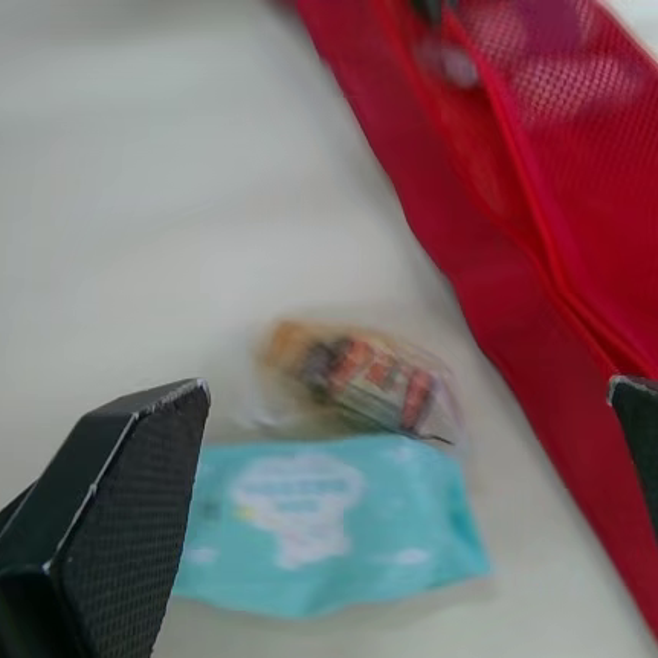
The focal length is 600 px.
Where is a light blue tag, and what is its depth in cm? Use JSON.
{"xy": [304, 530], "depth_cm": 17.0}
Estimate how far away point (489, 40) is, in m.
0.261
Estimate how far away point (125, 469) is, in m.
0.069
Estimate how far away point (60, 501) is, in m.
0.062
